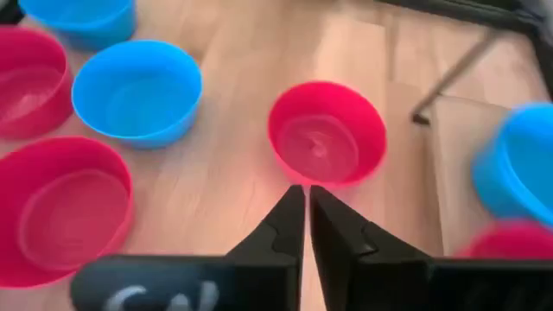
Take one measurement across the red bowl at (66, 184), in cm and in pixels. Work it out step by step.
Real span ≈ 13.7 cm
Opposite edges: (66, 137), (66, 276)
Span in the image = 276 - 137 = 139 px
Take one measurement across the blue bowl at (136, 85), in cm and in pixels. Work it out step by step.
Real span ≈ 14.2 cm
Opposite edges: (83, 68), (195, 113)
Span in the image = √((195 - 83)² + (113 - 68)²) = 121 px
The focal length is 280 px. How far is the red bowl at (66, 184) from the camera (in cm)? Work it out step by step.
Distance = focal length · real span / span in the image = 280 · 13.7 / 139 = 27.6 cm
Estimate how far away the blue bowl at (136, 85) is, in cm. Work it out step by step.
Distance = focal length · real span / span in the image = 280 · 14.2 / 121 = 32.9 cm
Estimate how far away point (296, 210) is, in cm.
7.9
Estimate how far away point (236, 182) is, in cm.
32.2
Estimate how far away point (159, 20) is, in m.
0.444
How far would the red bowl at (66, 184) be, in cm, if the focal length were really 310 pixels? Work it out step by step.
Distance = focal length · real span / span in the image = 310 · 13.7 / 139 = 30.6 cm
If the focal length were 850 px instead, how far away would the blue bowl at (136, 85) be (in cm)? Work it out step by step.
Distance = focal length · real span / span in the image = 850 · 14.2 / 121 = 99.8 cm
